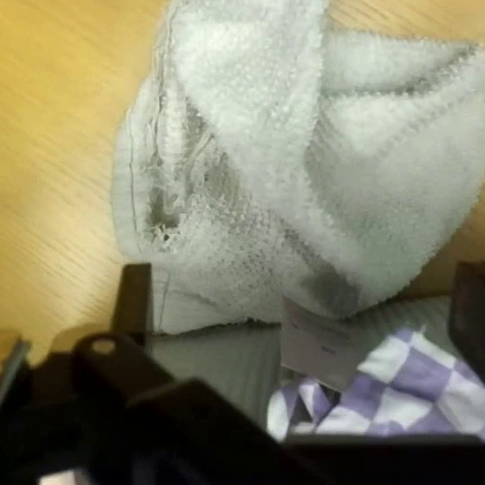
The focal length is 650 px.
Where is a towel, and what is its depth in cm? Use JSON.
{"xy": [246, 129], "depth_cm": 26.5}
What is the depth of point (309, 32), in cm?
26.8
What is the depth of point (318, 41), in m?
0.266
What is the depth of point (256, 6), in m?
0.289
